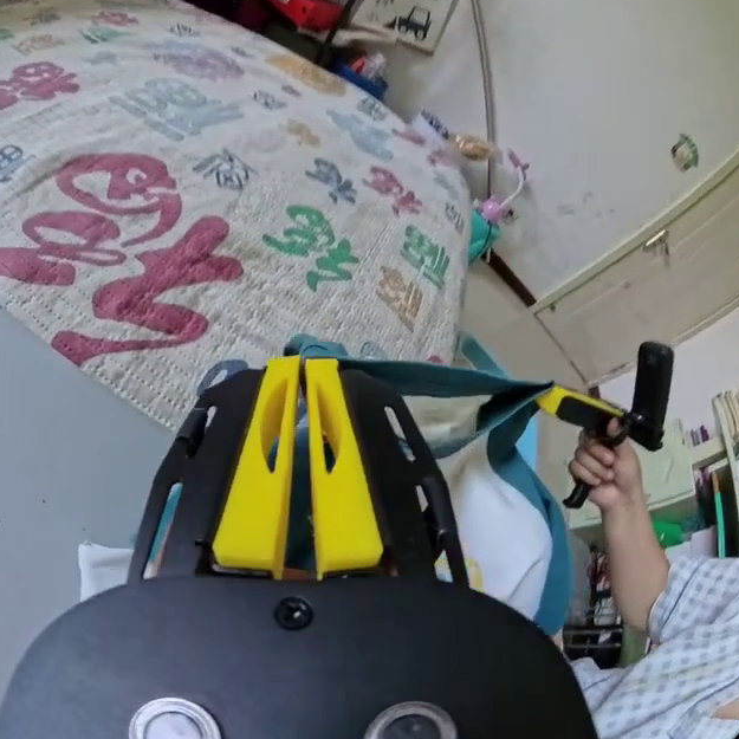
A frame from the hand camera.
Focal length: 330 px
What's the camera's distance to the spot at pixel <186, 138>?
The camera sees the spot at pixel <186, 138> at a depth of 34.9 cm.

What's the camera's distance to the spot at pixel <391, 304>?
The camera sees the spot at pixel <391, 304> at a depth of 48.8 cm.

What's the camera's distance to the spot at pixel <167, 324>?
The camera sees the spot at pixel <167, 324> at a depth of 26.6 cm.

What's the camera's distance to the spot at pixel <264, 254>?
The camera sees the spot at pixel <264, 254> at a depth of 36.6 cm.

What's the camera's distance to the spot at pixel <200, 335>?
The camera sees the spot at pixel <200, 335> at a depth of 28.5 cm.

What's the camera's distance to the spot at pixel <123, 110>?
The camera sees the spot at pixel <123, 110> at a depth of 29.5 cm.

